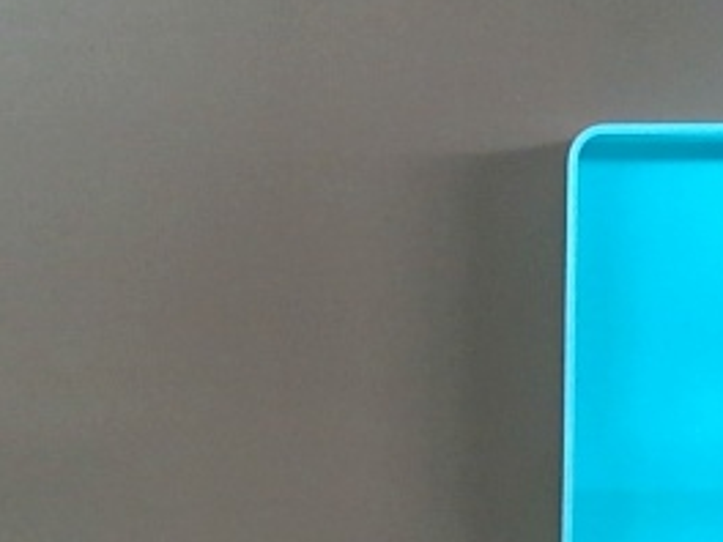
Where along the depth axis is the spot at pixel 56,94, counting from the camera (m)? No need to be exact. 0.57 m
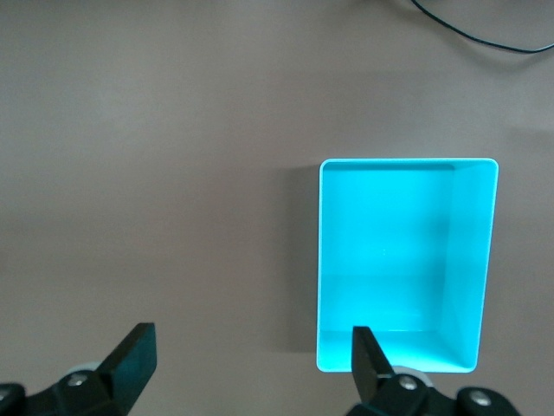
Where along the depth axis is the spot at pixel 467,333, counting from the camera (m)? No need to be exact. 0.53 m
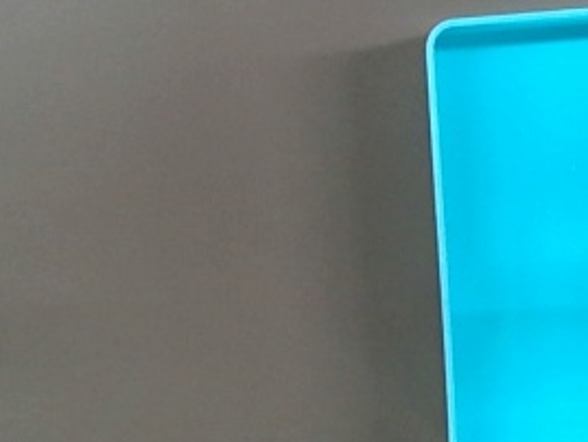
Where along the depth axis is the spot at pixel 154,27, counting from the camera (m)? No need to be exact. 0.55 m
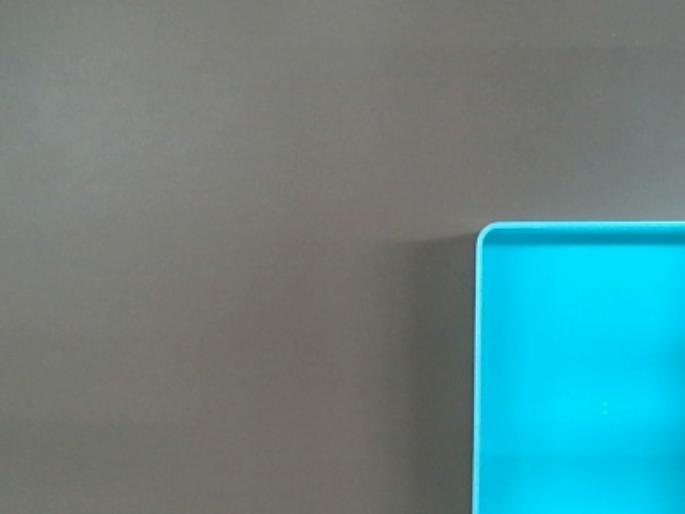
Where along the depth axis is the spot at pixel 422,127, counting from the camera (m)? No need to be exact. 0.55 m
